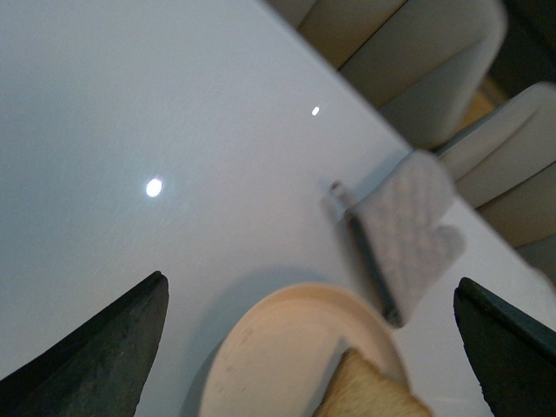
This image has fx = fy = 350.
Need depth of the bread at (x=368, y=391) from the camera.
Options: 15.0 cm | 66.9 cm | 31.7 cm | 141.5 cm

31.7 cm

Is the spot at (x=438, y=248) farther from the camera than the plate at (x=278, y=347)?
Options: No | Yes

Yes

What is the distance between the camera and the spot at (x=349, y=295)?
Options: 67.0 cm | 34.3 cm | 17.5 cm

34.3 cm

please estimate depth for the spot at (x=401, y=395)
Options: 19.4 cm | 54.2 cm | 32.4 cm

32.4 cm

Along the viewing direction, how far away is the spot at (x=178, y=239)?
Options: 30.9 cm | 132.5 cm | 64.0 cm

30.9 cm

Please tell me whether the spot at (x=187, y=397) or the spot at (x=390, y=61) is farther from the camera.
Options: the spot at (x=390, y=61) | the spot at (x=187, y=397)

the spot at (x=390, y=61)

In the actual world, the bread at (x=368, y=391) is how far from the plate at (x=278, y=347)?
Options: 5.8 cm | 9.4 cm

9.4 cm

